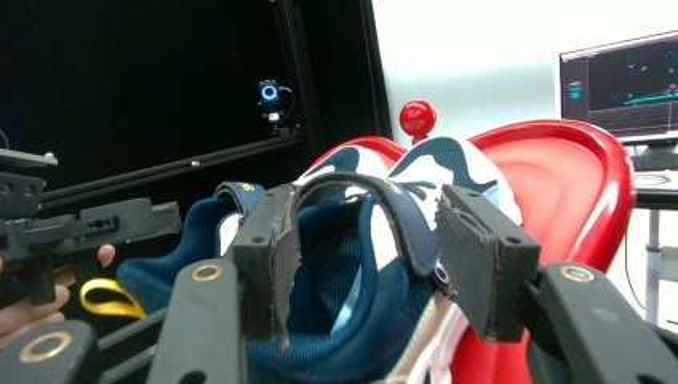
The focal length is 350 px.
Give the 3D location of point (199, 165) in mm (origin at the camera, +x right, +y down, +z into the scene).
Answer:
(-460, -85, 1149)

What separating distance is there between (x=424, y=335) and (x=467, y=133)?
1551 mm

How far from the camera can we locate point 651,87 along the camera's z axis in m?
1.164

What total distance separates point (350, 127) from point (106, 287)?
1330 mm

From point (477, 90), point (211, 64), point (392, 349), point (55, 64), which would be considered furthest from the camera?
point (477, 90)

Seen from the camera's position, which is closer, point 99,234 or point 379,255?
point 379,255

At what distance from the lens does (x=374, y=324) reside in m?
0.129

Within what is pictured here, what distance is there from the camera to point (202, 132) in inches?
46.96

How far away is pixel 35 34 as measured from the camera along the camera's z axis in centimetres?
86.2

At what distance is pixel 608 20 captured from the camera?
118.4cm

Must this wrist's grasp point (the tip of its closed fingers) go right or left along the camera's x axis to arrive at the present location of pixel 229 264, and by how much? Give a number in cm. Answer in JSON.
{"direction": "left", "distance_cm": 3.1}

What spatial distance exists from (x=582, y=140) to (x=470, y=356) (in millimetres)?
154

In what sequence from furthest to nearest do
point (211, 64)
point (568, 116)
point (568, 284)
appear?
1. point (568, 116)
2. point (211, 64)
3. point (568, 284)

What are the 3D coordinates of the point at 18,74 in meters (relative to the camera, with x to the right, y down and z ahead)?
(-0.780, -0.285, 0.844)

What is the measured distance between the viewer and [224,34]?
121.6 cm

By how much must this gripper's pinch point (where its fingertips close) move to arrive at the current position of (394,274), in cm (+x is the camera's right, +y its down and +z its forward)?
(1.3, 2.6, 2.2)

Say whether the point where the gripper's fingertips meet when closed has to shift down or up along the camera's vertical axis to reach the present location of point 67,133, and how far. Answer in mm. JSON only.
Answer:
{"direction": "up", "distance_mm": 161}

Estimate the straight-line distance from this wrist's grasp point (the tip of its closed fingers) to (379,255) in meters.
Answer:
0.031

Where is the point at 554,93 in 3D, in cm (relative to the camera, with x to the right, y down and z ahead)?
(83.2, -37.6, 132.9)

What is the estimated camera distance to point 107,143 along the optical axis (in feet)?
3.256

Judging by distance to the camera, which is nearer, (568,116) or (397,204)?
(397,204)

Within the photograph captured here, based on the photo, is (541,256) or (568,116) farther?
(568,116)

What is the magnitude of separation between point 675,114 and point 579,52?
1.200 feet

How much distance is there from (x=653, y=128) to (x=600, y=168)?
138.1 centimetres

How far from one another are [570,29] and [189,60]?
1.340m

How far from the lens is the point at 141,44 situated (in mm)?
1032

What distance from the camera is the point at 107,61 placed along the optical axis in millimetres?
975
